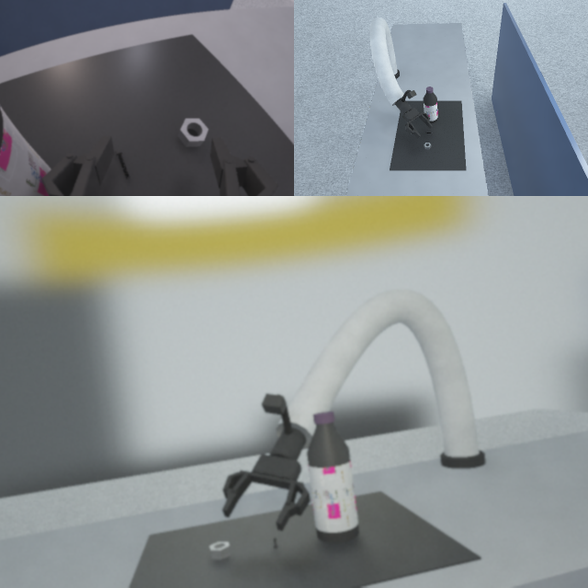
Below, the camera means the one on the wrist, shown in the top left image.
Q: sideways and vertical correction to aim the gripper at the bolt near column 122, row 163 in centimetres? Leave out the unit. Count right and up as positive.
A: [-3.6, -2.5]
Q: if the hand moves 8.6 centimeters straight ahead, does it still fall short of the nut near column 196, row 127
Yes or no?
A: no
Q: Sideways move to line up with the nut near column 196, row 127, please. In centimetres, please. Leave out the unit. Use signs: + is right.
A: 3.3
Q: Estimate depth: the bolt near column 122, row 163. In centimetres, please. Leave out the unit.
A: 16.6
